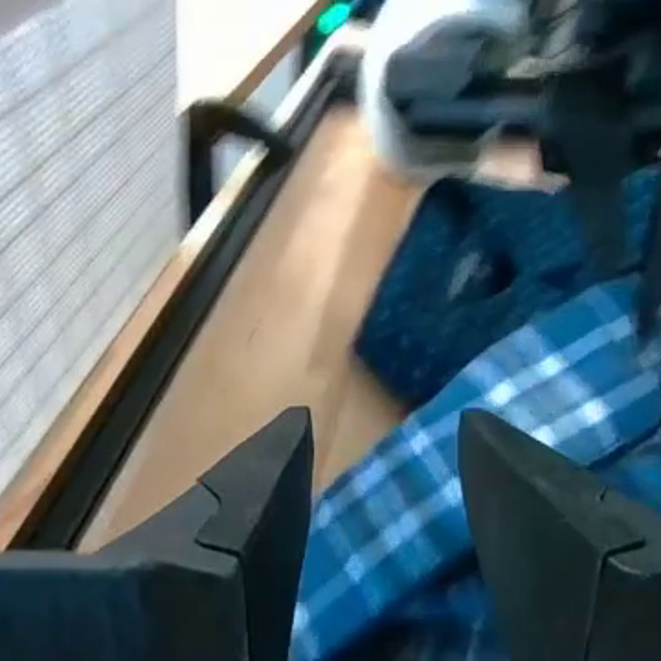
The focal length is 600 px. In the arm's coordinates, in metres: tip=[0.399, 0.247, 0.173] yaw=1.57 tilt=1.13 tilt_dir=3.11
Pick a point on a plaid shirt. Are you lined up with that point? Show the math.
Plaid shirt: at (393, 544)
Spot straight below the gripper: (352, 634)
Gap right in the picture: about 0.012 m
Gap up in the picture: about 0.022 m
Picture right, in the arm's axes = (cos(yaw), sin(yaw)) = (cos(1.57), sin(1.57)) = (0.001, 1.000)
Picture up, in the arm's axes = (-sin(yaw), cos(yaw)) = (-1.000, 0.001)
Move = gap right * picture right + gap up * picture up = 0.012 * (0.001, 1.000) + 0.022 * (-1.000, 0.001) = (-0.022, 0.012) m
Target = tip + move = (0.399, 0.247) + (-0.022, 0.012) = (0.377, 0.259) m
Distance to move = sqrt((-0.022)^2 + 0.012^2) = 0.025 m
Lined up (within 0.02 m)? 0.025 >= 0.02, so no
